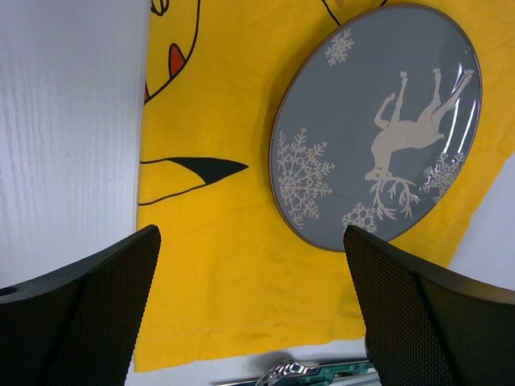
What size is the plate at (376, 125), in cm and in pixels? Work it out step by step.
Actual size ≈ 21.1 cm
Edge pixels: (303, 239), (447, 17)
Size in pixels = √((447 - 303)² + (239 - 17)²) = 265 px
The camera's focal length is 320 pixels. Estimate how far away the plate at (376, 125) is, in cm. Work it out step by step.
Distance from the camera = focal length · actual size / size in pixels = 320 · 21.1 / 265 = 25.5 cm
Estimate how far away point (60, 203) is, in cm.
22.0
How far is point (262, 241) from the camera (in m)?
0.29
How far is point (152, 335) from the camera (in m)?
0.29
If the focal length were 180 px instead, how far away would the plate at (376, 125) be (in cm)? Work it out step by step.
Distance from the camera = focal length · actual size / size in pixels = 180 · 21.1 / 265 = 14.3 cm
